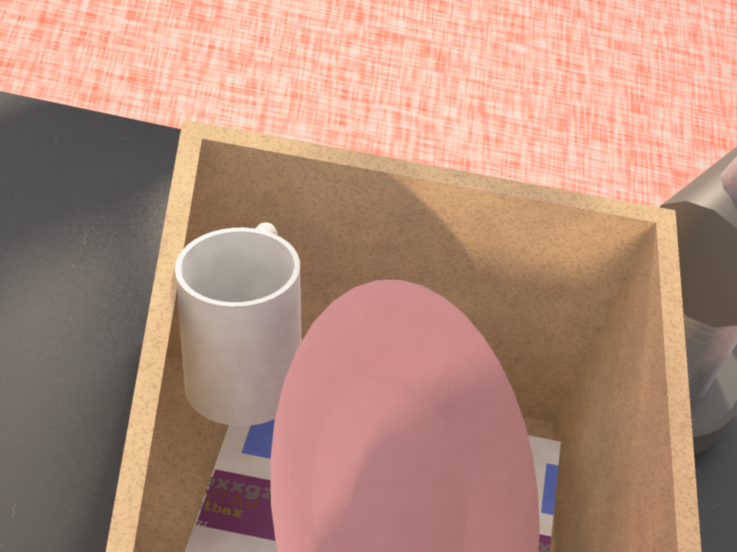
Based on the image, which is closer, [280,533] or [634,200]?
[280,533]

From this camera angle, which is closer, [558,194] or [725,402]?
[558,194]

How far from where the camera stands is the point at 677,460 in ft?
3.01

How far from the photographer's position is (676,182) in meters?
2.26

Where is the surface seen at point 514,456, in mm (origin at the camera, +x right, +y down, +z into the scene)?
(85, 105, 999)

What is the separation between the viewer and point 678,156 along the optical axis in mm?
2292

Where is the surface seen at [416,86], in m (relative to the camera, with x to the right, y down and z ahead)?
(0.064, -0.252, 2.273)

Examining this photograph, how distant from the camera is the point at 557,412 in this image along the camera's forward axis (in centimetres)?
118.2

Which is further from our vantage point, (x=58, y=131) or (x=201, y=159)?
(x=58, y=131)

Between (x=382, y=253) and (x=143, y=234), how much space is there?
23.5 cm

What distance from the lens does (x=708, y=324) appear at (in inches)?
42.66

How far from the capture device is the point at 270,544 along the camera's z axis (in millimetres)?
1007

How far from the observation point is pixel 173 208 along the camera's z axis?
3.135 feet

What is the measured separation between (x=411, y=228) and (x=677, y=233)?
0.17m

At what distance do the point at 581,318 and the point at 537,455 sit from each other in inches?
3.62

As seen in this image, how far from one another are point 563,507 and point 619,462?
11.8 cm

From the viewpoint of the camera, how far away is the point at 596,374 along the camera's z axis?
1098 millimetres
